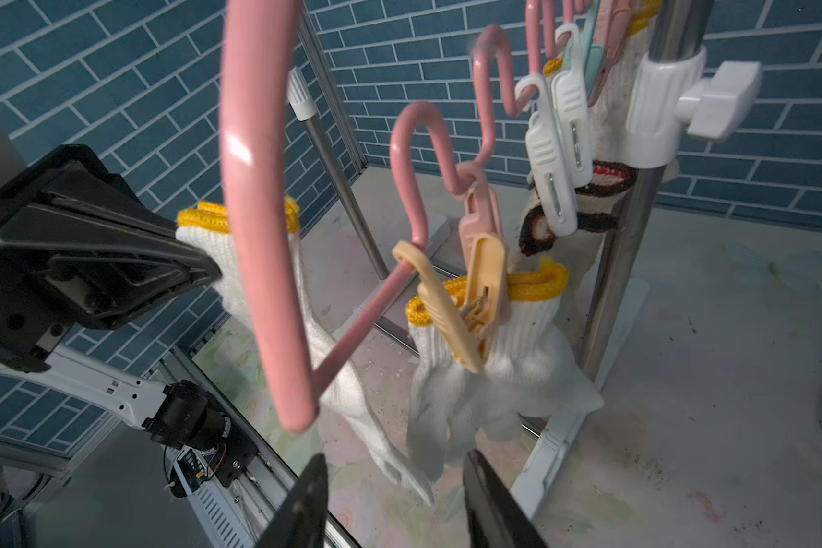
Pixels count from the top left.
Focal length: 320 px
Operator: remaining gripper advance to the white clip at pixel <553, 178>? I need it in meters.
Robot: 0.120
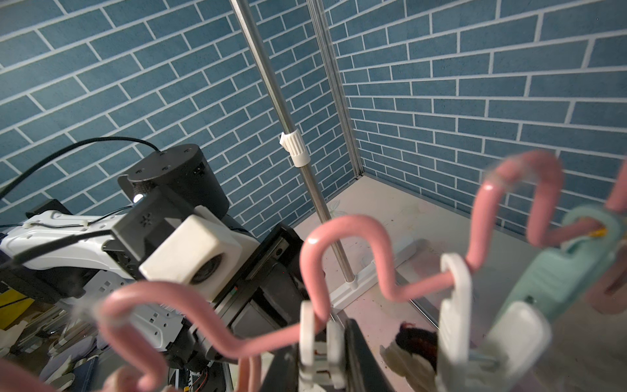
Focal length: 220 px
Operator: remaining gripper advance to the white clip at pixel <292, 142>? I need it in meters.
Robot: 0.276
